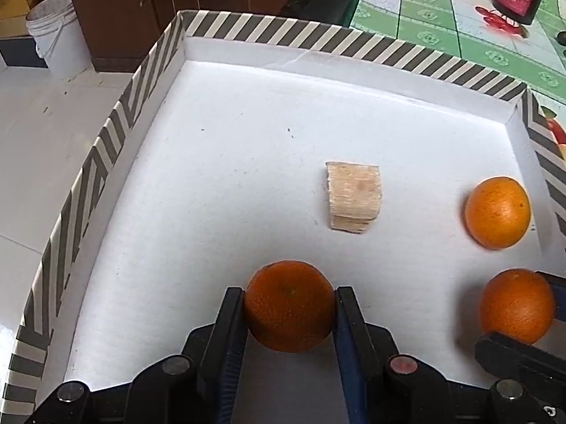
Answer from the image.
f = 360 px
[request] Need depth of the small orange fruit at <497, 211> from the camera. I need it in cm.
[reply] 13.9 centimeters.
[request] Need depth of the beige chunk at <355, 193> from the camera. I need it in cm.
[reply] 13.8 centimeters.
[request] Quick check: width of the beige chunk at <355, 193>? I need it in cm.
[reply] 2.1 centimeters.
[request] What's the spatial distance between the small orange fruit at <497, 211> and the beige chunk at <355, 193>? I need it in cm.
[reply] 6.7 centimeters.
